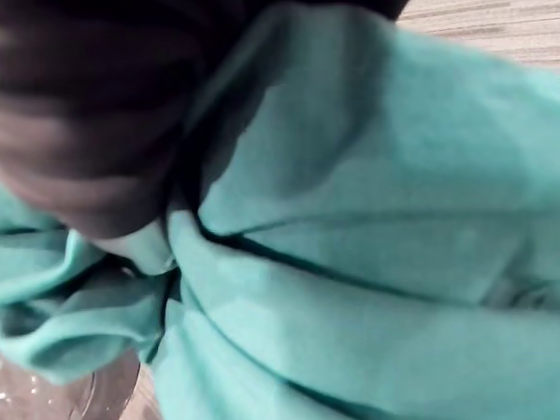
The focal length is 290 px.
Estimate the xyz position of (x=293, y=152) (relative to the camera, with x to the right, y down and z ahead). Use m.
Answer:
(0.003, -0.014, 0.071)

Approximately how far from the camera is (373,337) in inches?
2.56

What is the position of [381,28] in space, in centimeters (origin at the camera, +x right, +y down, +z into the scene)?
(2.4, -4.2, 7.2)

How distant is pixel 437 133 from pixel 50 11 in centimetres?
7.7

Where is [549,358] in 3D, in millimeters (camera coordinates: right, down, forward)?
(56, 31, 62)

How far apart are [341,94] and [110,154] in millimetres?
54

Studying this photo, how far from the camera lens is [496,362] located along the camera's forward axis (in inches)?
2.48

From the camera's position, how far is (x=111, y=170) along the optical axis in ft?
0.219

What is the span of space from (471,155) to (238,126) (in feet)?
0.176

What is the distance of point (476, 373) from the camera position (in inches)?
2.48

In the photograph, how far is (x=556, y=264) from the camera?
0.067 meters

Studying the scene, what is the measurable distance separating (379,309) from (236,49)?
0.067 m

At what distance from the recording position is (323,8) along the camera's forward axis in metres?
0.067

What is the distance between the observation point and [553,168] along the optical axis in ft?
0.217

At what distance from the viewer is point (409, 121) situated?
7.2 centimetres

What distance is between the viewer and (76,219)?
0.233 ft

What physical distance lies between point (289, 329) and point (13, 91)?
71mm
